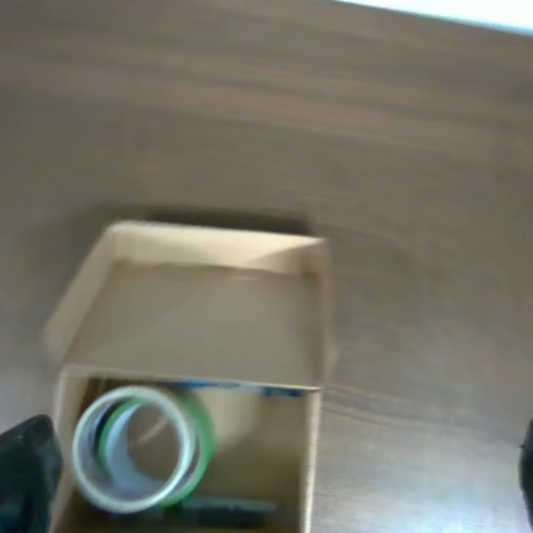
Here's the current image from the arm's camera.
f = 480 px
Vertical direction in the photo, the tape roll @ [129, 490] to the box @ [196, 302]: up.
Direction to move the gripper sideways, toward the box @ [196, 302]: left.
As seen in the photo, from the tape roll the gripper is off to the right.
